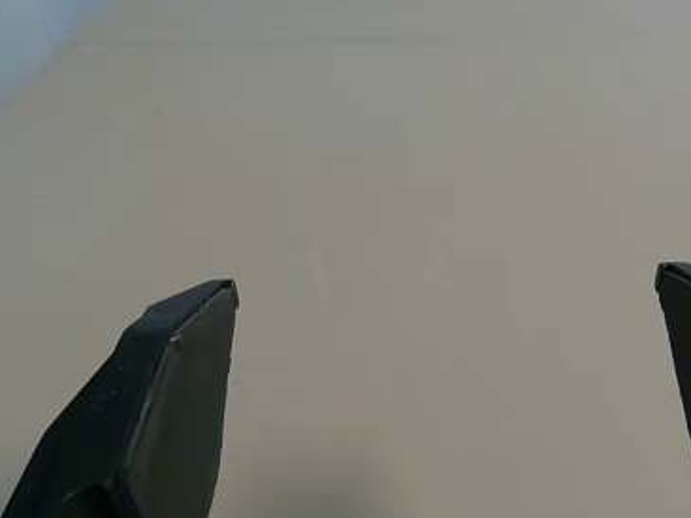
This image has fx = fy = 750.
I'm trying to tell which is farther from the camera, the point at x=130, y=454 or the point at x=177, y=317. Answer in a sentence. Comparing how far the point at x=130, y=454 and the point at x=177, y=317 are from the camera, the farther is the point at x=177, y=317.
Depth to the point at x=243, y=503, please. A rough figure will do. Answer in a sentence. Along the camera's viewing axis, the point at x=243, y=503 is 19 cm out.
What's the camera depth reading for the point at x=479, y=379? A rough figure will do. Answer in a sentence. From where the picture was taken, the point at x=479, y=379 is about 22 cm away.
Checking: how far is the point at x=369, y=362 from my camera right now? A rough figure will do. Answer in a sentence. From where the picture was taken, the point at x=369, y=362 is about 23 cm away.
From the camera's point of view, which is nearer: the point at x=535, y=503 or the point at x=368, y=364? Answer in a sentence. Out of the point at x=535, y=503 and the point at x=368, y=364, closest to the camera is the point at x=535, y=503.
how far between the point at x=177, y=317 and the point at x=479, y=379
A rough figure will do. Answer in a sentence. distance from the point at x=177, y=317 to the point at x=479, y=379 is roughly 13 cm
